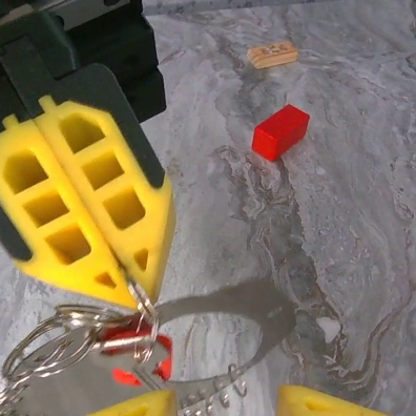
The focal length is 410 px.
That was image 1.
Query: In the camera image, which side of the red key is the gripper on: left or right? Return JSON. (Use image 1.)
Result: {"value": "right"}
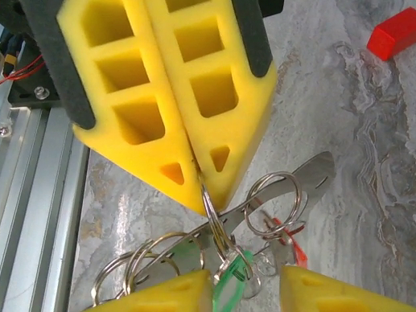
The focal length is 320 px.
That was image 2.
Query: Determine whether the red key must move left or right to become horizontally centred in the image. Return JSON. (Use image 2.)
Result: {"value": "left"}
